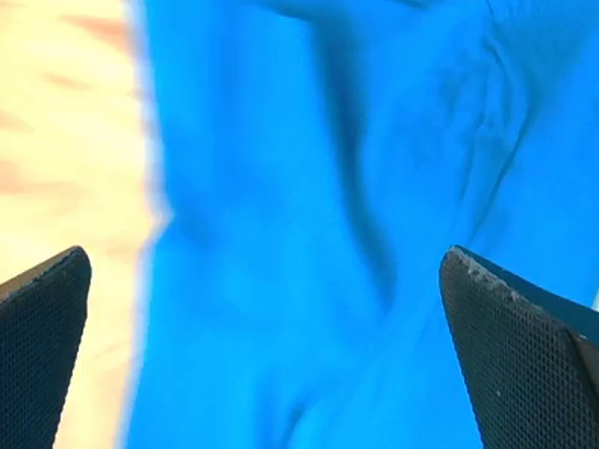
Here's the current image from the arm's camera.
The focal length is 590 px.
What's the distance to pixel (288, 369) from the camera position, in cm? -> Roughly 31.5 cm.
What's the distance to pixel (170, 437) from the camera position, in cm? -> Roughly 35.6 cm.
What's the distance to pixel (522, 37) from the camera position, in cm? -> Roughly 25.9 cm.
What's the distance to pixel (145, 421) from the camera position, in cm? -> Roughly 36.3 cm.
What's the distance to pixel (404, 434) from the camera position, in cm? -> Roughly 29.7 cm.
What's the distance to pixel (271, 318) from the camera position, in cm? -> Roughly 31.2 cm.
